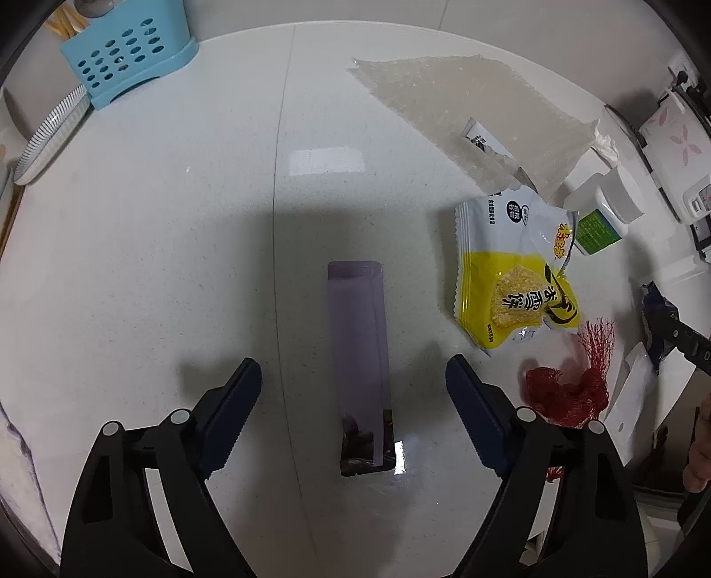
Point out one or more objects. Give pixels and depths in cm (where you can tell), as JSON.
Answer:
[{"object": "white pill bottle", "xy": [605, 214]}, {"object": "blue utensil holder", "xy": [128, 53]}, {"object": "plate", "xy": [49, 134]}, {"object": "white rice cooker", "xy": [679, 150]}, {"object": "red net", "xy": [572, 387]}, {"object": "long purple wrapper", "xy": [360, 356], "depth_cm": 12.6}]

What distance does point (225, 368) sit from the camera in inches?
4.69

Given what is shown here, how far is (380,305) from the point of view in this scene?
0.133m

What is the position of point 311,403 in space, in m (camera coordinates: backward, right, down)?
(-0.119, -0.019, 0.052)

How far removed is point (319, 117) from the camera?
6.38 inches

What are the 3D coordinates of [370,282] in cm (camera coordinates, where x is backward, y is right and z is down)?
(-13.5, 0.9, -0.5)

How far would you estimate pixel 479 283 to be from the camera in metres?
0.111

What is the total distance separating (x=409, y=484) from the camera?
0.364 feet

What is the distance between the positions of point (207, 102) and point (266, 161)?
0.349 ft

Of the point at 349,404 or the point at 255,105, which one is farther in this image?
the point at 255,105

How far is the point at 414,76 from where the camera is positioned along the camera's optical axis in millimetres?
182

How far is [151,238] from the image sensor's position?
132mm

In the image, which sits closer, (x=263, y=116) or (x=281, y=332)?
(x=281, y=332)

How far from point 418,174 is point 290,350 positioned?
12.6 centimetres

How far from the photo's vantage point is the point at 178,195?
5.52 inches

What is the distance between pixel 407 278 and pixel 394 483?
0.347 feet

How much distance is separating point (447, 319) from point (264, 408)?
10.0 centimetres

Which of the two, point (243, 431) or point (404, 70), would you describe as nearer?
point (243, 431)
